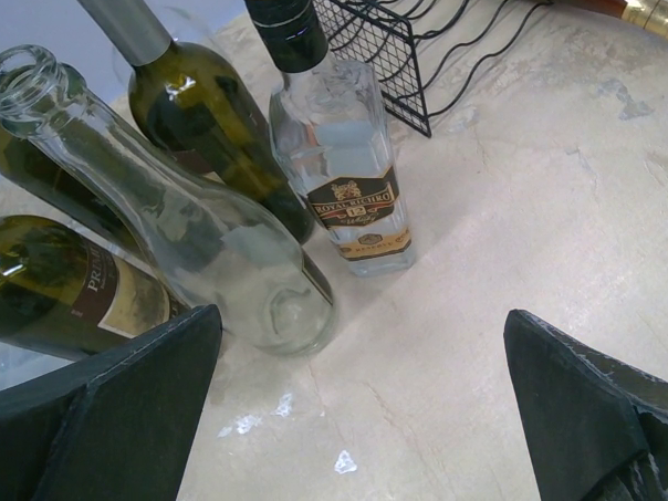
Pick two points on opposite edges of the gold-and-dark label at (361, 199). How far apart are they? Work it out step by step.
Real size ~ 5.8 cm
Endpoints: (313, 209), (398, 192)
Size in the image = sqrt((398 - 313)**2 + (209 - 192)**2) = 87 px
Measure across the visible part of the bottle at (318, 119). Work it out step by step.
Real size ~ 6.3 cm
Endpoints: (272, 130), (381, 105)
Size in the image = sqrt((381 - 272)**2 + (130 - 105)**2) = 112 px
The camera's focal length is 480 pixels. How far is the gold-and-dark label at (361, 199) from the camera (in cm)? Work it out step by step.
Distance from the camera = focal length * real size / size in the image = 480 * 5.8 / 87 = 32.0 cm
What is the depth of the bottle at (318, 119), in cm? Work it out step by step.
Distance from the camera = focal length * real size / size in the image = 480 * 6.3 / 112 = 27.0 cm
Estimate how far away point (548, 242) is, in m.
0.421
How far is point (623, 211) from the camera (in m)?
0.422
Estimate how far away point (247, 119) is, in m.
0.329
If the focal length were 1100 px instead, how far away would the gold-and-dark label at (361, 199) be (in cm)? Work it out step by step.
Distance from the camera = focal length * real size / size in the image = 1100 * 5.8 / 87 = 73.3 cm
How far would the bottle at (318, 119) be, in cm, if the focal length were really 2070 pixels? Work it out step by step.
Distance from the camera = focal length * real size / size in the image = 2070 * 6.3 / 112 = 116.4 cm
